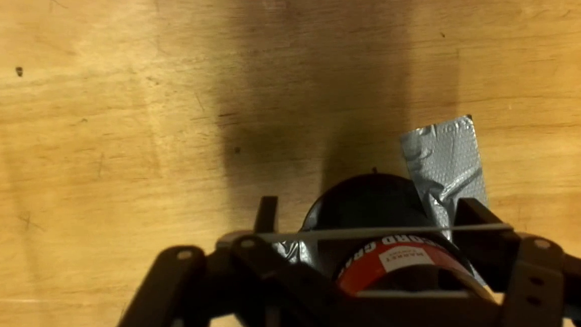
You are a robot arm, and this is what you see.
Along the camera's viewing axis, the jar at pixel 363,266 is 17.5 cm out.
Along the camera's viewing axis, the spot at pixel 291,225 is 26.0 cm out.
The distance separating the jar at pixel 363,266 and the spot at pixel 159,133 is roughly 15.6 cm.
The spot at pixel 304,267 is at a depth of 9.9 cm.
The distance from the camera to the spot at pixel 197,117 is 24.4 cm.
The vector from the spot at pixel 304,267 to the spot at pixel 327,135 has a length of 15.6 cm.
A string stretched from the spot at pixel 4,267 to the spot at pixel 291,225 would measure 20.7 cm.
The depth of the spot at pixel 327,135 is 24.6 cm.
